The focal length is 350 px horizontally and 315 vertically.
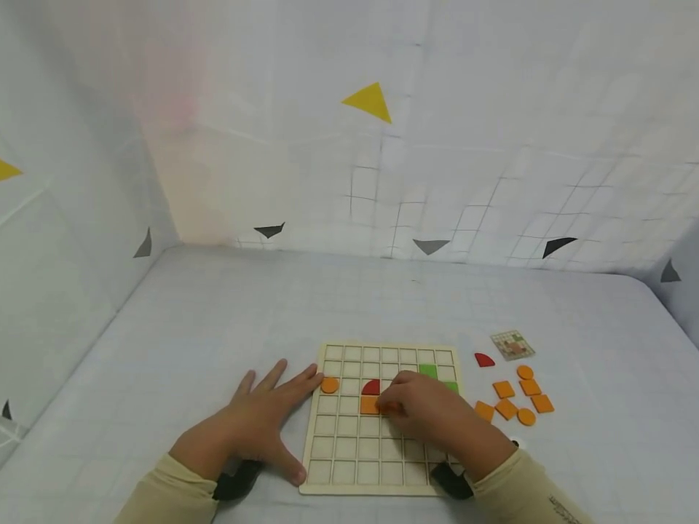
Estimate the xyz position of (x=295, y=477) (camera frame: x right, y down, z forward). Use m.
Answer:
(-0.062, 0.275, 0.406)

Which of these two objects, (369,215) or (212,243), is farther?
(212,243)

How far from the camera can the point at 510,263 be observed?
0.714 m

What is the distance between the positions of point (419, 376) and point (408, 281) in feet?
0.870

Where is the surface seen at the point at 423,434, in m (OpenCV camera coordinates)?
(0.082, 0.209, 0.373)

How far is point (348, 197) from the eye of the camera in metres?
0.618

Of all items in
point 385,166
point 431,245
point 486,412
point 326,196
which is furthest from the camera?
point 431,245

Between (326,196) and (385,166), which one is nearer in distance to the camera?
(385,166)

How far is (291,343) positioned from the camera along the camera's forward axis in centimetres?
55.3

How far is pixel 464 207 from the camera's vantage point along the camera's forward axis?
0.617 meters

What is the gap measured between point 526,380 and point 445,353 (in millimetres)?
131

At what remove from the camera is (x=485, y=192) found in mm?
589

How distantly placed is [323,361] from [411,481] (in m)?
0.207

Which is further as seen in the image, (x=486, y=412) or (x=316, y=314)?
(x=316, y=314)

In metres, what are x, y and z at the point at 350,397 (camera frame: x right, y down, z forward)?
(0.002, 0.211, 0.490)

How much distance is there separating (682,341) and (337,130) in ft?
2.416

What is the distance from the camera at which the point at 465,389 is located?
1.641 feet

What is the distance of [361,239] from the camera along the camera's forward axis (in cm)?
68.8

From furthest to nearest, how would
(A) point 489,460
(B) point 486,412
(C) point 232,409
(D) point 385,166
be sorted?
1. (D) point 385,166
2. (B) point 486,412
3. (C) point 232,409
4. (A) point 489,460

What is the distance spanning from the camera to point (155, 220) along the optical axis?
65.1cm

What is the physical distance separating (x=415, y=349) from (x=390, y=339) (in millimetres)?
44

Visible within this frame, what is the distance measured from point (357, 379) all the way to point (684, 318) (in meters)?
0.651

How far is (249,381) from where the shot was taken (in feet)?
1.640
